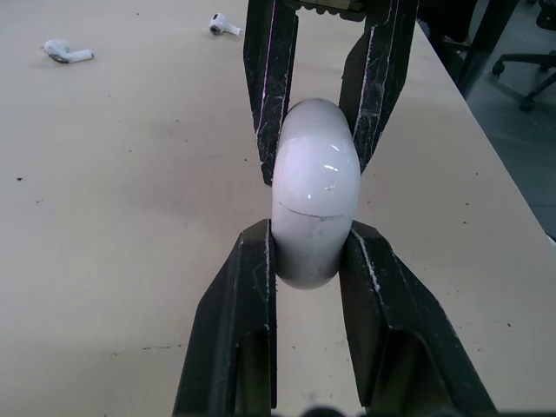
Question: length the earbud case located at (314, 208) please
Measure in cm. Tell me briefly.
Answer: The longest side of the earbud case located at (314, 208) is approximately 5.1 cm.

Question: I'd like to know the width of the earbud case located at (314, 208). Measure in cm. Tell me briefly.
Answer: Side to side, the width of the earbud case located at (314, 208) is about 1.9 cm.

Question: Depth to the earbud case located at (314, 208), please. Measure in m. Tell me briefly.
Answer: The range from the camera to the earbud case located at (314, 208) is 0.072 m.

